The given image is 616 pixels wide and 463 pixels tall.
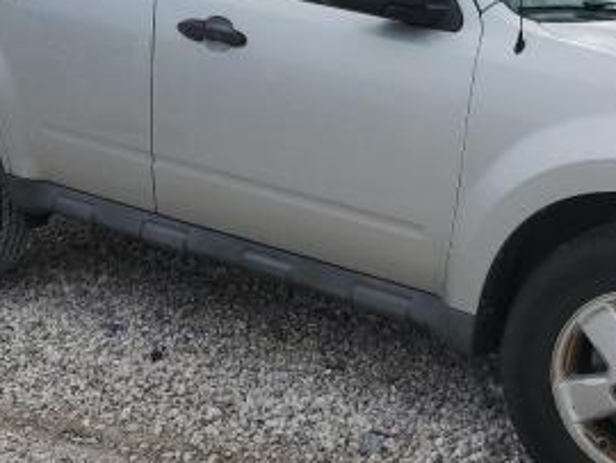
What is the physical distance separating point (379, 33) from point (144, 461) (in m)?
1.42

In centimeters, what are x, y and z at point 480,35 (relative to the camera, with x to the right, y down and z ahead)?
(47, -54, 317)

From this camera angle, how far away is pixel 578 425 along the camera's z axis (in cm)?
307

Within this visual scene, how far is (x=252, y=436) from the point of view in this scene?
3.71 meters

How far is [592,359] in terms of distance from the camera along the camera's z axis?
3.07 metres

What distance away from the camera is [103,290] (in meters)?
4.88

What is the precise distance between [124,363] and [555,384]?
172cm

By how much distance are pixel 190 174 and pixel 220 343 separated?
31.3 inches

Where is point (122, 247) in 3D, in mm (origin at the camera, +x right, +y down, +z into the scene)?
(-814, 67, 5352)

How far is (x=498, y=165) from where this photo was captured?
3.11 m

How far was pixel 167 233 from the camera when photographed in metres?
4.00

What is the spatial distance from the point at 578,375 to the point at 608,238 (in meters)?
0.39

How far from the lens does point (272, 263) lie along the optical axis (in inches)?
146

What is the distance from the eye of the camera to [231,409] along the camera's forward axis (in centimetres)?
389

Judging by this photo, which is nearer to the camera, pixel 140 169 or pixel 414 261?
pixel 414 261

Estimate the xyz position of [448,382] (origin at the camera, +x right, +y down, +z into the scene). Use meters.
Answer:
(0.48, 0.52, 4.07)

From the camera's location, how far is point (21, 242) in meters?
4.70

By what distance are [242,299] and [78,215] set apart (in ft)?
2.67

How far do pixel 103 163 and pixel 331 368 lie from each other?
1.05 metres
